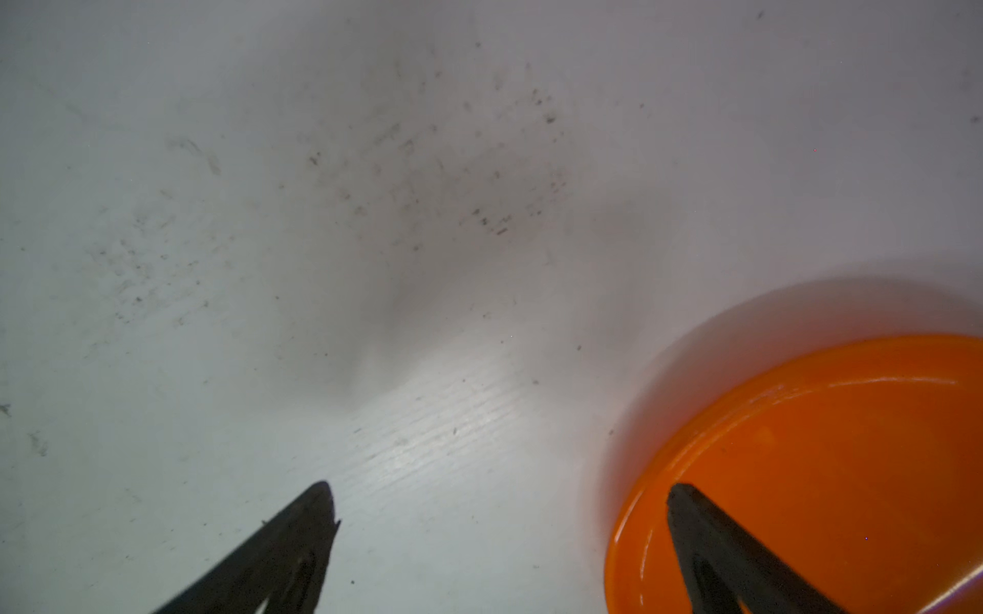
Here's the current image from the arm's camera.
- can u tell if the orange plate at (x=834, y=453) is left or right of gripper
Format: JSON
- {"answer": "right"}
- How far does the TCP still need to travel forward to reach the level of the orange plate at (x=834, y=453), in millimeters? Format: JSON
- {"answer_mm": 17}
